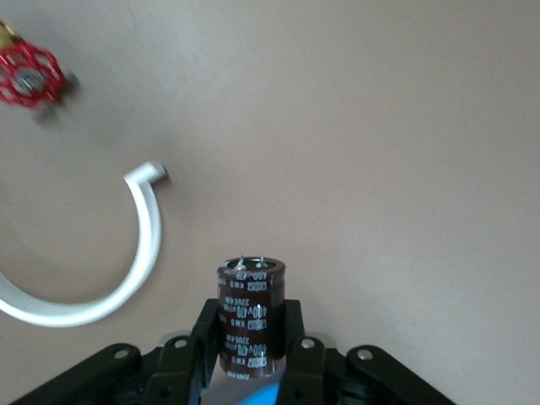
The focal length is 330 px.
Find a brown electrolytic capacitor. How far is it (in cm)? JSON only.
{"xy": [251, 315], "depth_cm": 13.3}
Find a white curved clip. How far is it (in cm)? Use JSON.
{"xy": [148, 236], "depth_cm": 26.2}
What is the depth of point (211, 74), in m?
0.277
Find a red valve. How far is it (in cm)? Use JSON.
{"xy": [29, 78], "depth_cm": 24.2}
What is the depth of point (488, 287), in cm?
29.6
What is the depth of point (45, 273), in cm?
29.1
